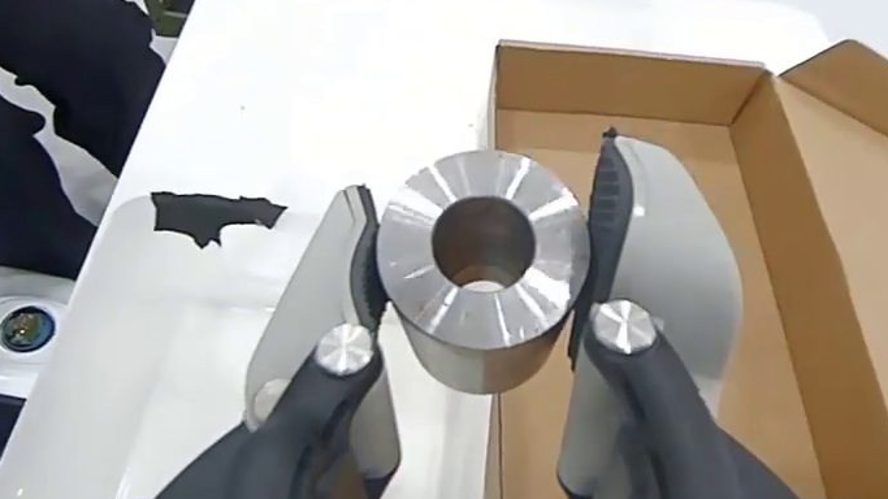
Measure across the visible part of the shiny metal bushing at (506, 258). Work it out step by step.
Physical size ≈ 3.7 cm
Edges: (397, 311), (585, 221)
Size in pixels = √((585 − 397)² + (311 − 221)²) = 208 px
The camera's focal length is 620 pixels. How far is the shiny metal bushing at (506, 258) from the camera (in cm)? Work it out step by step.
Depth = focal length × physical size / size in pixels = 620 × 3.7 / 208 = 11.0 cm
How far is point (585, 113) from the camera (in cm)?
50.1
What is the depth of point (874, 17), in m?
1.65
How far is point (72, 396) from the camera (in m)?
0.29
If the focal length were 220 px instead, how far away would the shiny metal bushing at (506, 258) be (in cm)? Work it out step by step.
Depth = focal length × physical size / size in pixels = 220 × 3.7 / 208 = 3.9 cm
